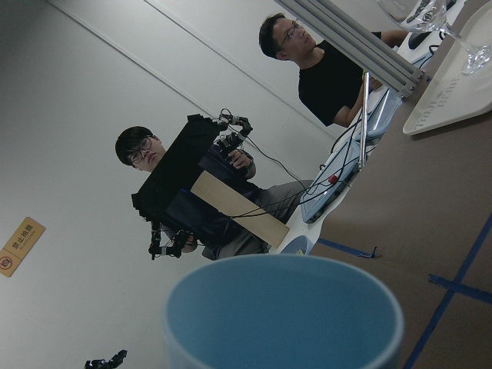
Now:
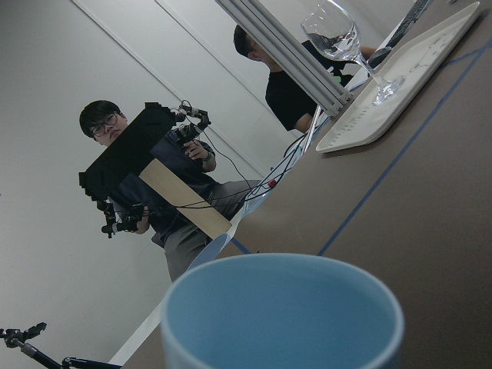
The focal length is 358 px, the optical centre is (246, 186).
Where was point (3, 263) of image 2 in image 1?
[56, 295]
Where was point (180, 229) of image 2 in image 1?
[232, 240]
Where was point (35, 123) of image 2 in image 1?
[70, 154]
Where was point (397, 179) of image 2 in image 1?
out of view
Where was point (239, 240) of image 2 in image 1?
[333, 240]
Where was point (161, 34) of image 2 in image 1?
[179, 51]
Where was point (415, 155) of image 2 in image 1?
out of view
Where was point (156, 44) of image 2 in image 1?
[176, 60]
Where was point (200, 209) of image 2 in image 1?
[256, 216]
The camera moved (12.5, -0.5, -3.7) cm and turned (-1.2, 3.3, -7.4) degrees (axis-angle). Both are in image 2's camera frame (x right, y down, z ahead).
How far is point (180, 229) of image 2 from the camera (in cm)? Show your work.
Match in image 1: (232, 240)
Lens distortion: small
Corrected for the turn = (232, 240) rotated by (1.2, -3.3, 7.4) degrees = (205, 229)
Disparity in x = 205 − 180 = 25 px
Pixels from centre = 205 − 246 = -41 px
Depth = (focal length × move right − pixels from centre × move ahead) ÷ disparity = (358 × 12.5 − (-41) × (-3.7)) ÷ 25 = (4475 − 151.7) ÷ 25 = 4323.3 ÷ 25 = 172.9 cm
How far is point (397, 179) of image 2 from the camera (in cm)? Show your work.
Match in image 1: out of view, so can't triangulate
Depth by eye ≈ 40.0 cm
